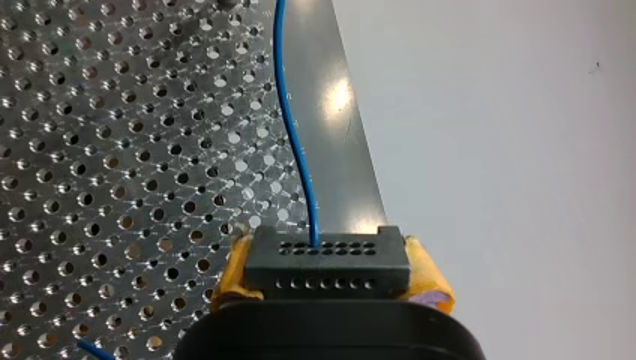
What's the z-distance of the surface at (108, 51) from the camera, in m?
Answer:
0.297 metres.
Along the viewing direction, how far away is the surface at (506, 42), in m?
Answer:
0.368 metres.
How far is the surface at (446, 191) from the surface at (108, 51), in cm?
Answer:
25.8 centimetres.
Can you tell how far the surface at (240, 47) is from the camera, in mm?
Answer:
317 millimetres.
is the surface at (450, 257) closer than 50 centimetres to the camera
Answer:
Yes.
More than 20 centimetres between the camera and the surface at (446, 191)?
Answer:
Yes.
